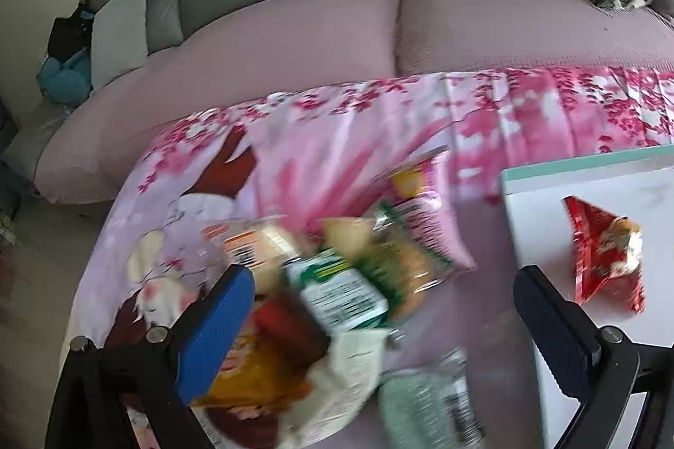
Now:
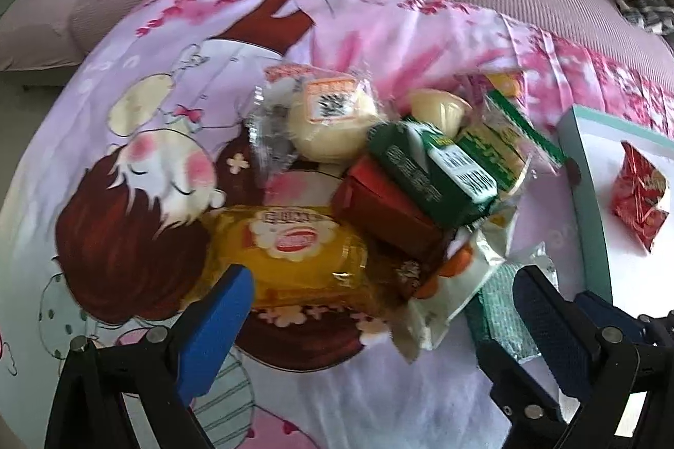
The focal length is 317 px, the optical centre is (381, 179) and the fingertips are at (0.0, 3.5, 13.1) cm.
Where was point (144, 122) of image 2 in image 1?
[148, 272]
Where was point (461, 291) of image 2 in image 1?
[307, 410]
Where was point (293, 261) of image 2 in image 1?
[225, 378]
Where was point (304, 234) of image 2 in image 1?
[233, 359]
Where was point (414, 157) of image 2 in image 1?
[295, 296]
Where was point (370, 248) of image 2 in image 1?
[278, 368]
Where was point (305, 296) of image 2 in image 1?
[237, 403]
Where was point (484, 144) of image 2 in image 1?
[374, 263]
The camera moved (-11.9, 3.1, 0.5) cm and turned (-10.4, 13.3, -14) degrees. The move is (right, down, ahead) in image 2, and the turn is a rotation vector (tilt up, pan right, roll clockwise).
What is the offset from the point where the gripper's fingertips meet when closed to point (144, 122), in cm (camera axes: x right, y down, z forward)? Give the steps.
In image 1: (148, 272)
Lens distortion: too large to triangulate
Depth ≈ 18.8 cm
Right of the camera ≈ -18.0 cm
Down from the camera ≈ -4.3 cm
From the fingertips = (right, down, depth) - fingertips = (-18.0, -4.3, 18.8) - (0.0, 3.5, 13.1) = (-18.0, -7.8, 5.7) cm
Would the fingertips close on that exact spot? no
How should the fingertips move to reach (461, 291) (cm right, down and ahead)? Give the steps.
In image 1: (307, 410)
Lens distortion: too large to triangulate
Depth ≈ 11.8 cm
Right of the camera ≈ 3.2 cm
Down from the camera ≈ 4.5 cm
From the fingertips = (right, down, depth) - fingertips = (3.2, 4.5, 11.8) - (0.0, 3.5, 13.1) = (3.2, 1.0, -1.3) cm
Would the fingertips close on that exact spot? maybe
